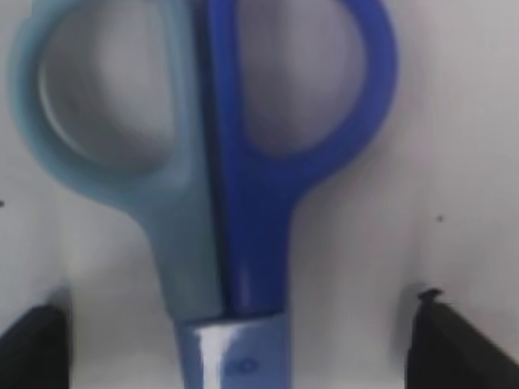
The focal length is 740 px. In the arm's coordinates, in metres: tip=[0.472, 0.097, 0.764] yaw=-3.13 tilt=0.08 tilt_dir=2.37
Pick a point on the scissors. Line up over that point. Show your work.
Scissors: at (213, 210)
Where the gripper would land: (239, 357)
Gap right in the image ≈ -0.005 m
Gap up in the image ≈ 0.027 m
Image right, in the arm's axes = (cos(yaw), sin(yaw)) = (cos(-3.13), sin(-3.13)) = (-1.000, -0.012)
Image up, in the arm's axes = (-sin(yaw), cos(yaw)) = (0.012, -1.000)
Move = gap right × image right + gap up × image up = -0.005 × (-1.000, -0.012) + 0.027 × (0.012, -1.000) = (0.005, -0.027) m
Target = tip + move = (0.472, 0.097) + (0.005, -0.027) = (0.477, 0.070) m
Distance to move = √(0.005² + (-0.027)²) = 0.027 m
Lined up before moving (within 0.02 m)? 0.027 ≥ 0.02, so no
